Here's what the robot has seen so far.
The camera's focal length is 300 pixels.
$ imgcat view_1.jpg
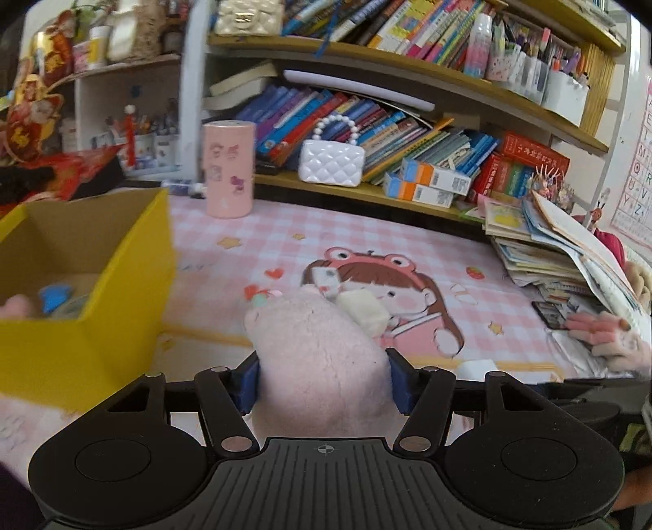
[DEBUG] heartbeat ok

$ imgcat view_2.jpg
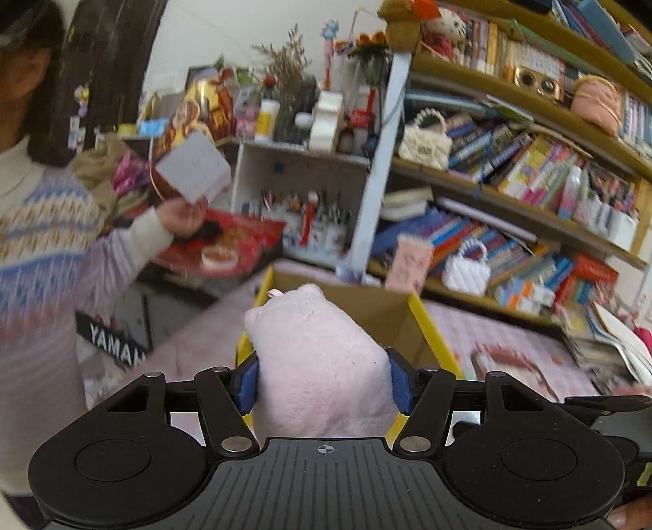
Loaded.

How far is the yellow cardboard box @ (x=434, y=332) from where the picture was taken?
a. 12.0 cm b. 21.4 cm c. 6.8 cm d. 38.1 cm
d.
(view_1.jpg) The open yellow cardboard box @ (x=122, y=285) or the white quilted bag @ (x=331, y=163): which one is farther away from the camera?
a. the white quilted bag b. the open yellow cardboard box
a.
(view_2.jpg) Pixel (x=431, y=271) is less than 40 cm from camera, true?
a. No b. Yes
a.
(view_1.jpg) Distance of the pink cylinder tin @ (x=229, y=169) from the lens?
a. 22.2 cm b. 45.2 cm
b.
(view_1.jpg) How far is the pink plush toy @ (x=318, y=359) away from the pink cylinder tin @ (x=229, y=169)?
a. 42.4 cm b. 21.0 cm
a.
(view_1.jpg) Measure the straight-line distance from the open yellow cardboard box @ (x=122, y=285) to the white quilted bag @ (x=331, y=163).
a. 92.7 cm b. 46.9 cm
b.
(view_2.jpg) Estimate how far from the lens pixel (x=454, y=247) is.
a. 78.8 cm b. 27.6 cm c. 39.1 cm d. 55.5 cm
a.
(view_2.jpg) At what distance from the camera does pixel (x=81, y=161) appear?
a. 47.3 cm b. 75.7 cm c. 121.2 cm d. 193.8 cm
b.
